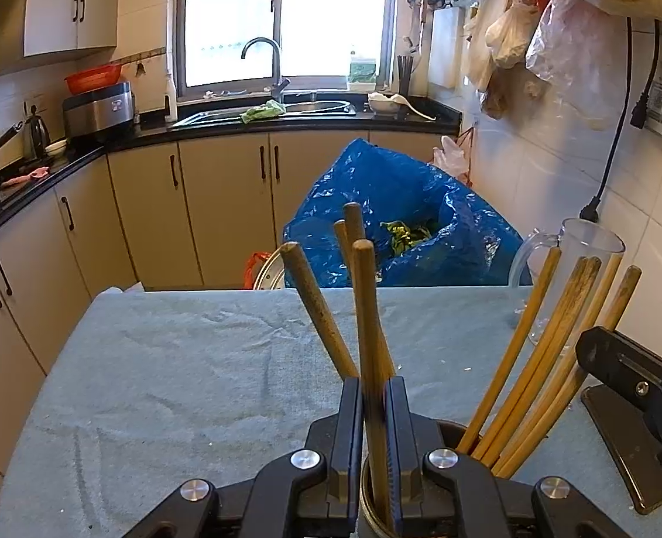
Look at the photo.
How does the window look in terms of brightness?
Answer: The window is very bright and mostly washed out to white.
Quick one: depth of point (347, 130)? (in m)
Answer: Approx. 1.271 m.
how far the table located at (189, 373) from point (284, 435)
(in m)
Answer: Approx. 0.129 m.
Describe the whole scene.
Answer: This is a kitchen with cream cabinets, a dark countertop and a sink under a bright window. In front is a table covered with a light blue cloth, where a gripper's black fingers are around one of several wooden sticks standing in a container. A large blue plastic bag sits beyond the table, and more plastic bags hang on the right wall.
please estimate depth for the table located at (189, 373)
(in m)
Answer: Approx. 0.351 m.
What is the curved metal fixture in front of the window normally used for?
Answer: It is a faucet, used to run water into the sink.
